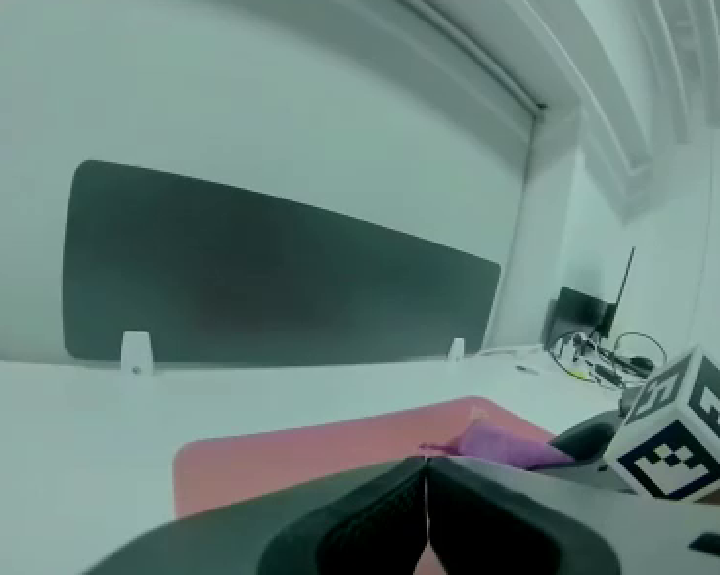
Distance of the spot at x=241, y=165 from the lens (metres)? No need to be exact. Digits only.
0.62
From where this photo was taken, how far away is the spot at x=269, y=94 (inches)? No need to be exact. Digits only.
24
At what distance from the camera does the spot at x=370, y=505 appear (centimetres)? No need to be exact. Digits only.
7
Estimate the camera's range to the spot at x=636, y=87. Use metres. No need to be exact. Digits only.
1.00
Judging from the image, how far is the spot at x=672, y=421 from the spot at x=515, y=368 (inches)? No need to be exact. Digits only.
24
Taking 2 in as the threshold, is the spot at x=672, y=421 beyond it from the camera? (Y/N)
Y.
